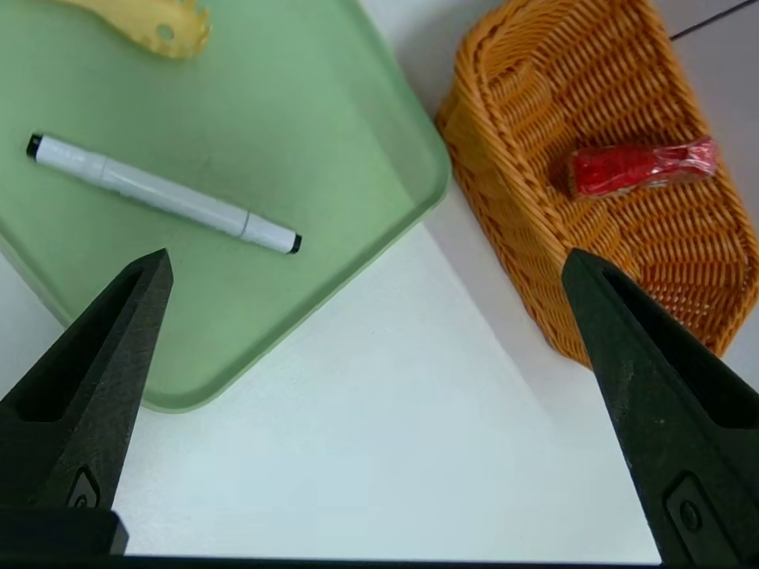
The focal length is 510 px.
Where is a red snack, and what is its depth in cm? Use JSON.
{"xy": [617, 168], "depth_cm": 36.9}
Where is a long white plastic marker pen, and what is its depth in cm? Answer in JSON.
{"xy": [86, 164], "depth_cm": 26.2}
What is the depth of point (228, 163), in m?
0.309
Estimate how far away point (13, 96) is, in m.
0.262
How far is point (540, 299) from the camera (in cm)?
38.7
